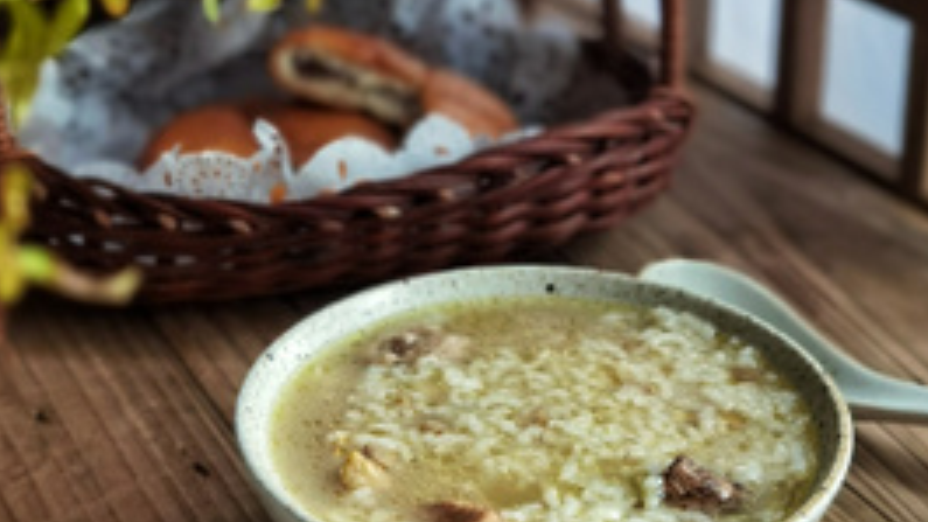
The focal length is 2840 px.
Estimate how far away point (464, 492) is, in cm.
77.5
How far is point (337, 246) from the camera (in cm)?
94.4
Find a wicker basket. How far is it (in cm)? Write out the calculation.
Position in the image: (404, 208)
Edges: (75, 264), (684, 96)
Apparent size = √((684 - 75)² + (264 - 96)²) = 632 px
True size ≈ 21.1 cm
Depth = focal length × true size / apparent size = 2840 × 21.1 / 632 = 94.8 cm
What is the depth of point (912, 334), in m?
0.969
